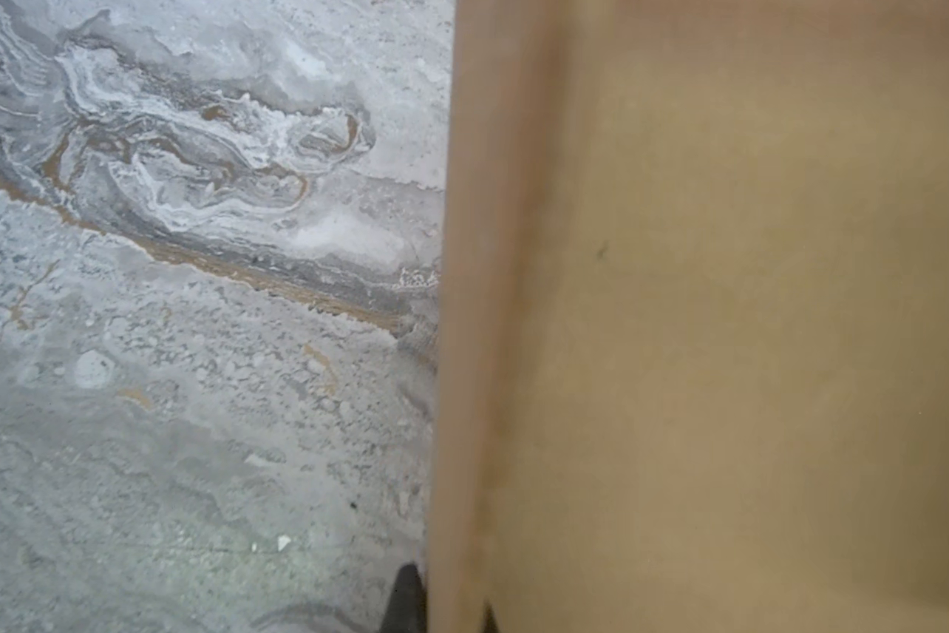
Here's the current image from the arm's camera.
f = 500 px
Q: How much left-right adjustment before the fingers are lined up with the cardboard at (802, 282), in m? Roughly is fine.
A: Right 0.09 m
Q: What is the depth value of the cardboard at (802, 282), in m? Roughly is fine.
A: ~0.13 m
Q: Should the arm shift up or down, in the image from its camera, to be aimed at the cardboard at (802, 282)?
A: Up
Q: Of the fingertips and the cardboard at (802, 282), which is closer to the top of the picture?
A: The cardboard at (802, 282)
